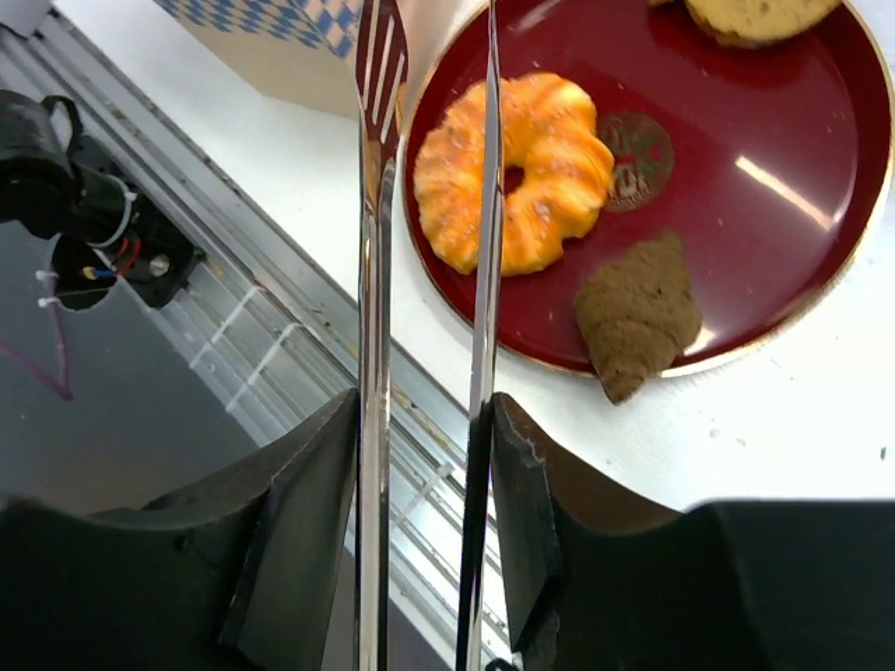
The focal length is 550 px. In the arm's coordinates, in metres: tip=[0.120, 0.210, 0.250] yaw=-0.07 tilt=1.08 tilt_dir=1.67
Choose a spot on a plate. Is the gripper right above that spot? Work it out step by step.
Plate: at (783, 168)
Where the gripper would land: (547, 423)
Gap right in the image ≈ 0.154 m
Gap up in the image ≈ 0.158 m
Image right, in the arm's axes = (cos(yaw), sin(yaw)) = (cos(-0.07), sin(-0.07)) = (0.998, -0.070)
Image up, in the arm's axes = (-sin(yaw), cos(yaw)) = (0.070, 0.998)
Move = gap right × image right + gap up × image up = 0.154 × (0.998, -0.070) + 0.158 × (0.070, 0.998) = (0.165, 0.147) m
Goal = tip + move = (0.120, 0.210) + (0.165, 0.147) = (0.285, 0.357) m
Length of the move = √(0.165² + 0.147²) = 0.221 m
Lined up (within 0.02 m)? 0.221 ≥ 0.02, so no
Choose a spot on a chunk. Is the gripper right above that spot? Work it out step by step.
Chunk: at (636, 311)
Where the gripper would land: (547, 423)
Gap right in the image ≈ 0.060 m
Gap up in the image ≈ 0.061 m
Image right, in the arm's axes = (cos(yaw), sin(yaw)) = (cos(-0.07), sin(-0.07)) = (0.998, -0.070)
Image up, in the arm's axes = (-sin(yaw), cos(yaw)) = (0.070, 0.998)
Move = gap right × image right + gap up × image up = 0.060 × (0.998, -0.070) + 0.061 × (0.070, 0.998) = (0.064, 0.057) m
Goal = tip + move = (0.120, 0.210) + (0.064, 0.057) = (0.184, 0.267) m
Length of the move = √(0.064² + 0.057²) = 0.086 m
Lined up (within 0.02 m)? 0.086 ≥ 0.02, so no
